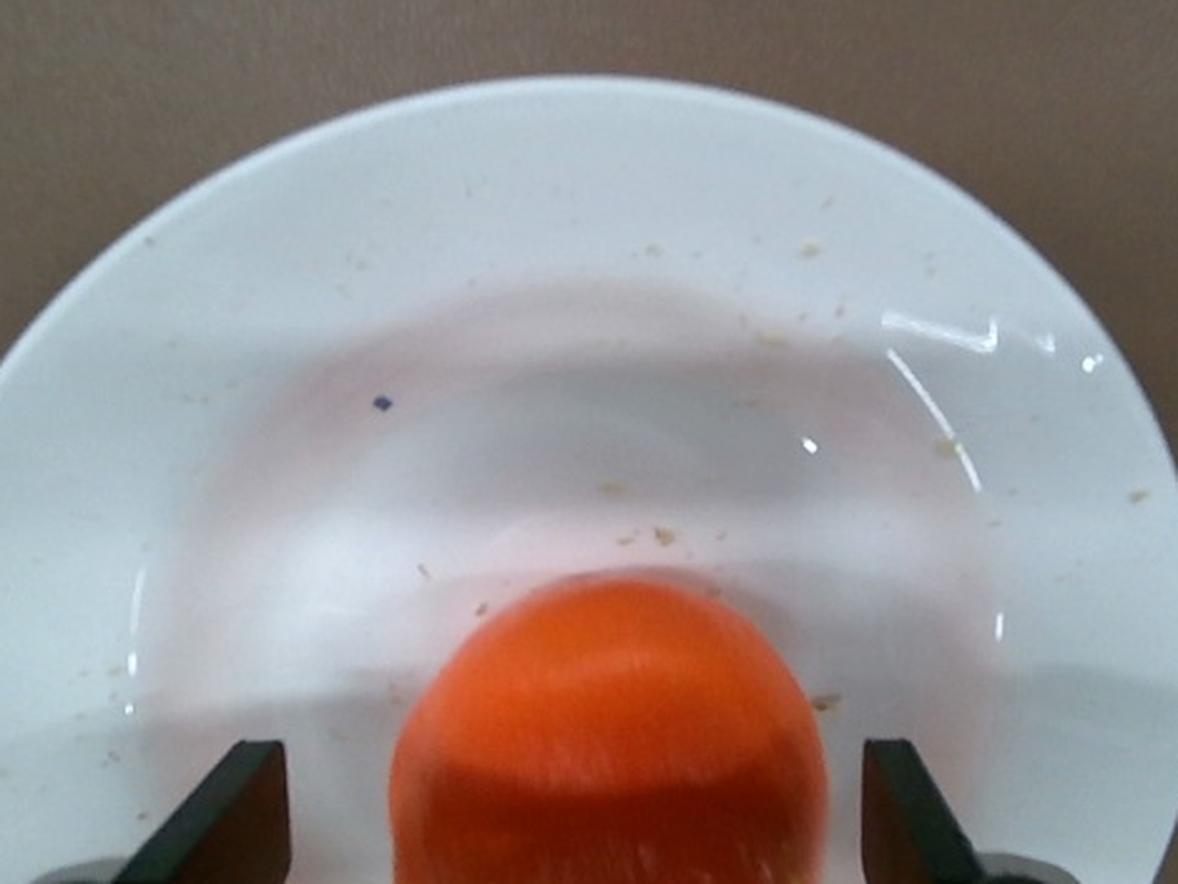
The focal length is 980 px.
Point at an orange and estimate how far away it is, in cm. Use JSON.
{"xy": [614, 787], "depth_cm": 13.9}
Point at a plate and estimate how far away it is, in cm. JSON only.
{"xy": [533, 282], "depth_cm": 16.7}
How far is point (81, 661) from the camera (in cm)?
16.7
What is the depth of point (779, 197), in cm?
16.2
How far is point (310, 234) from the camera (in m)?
0.15
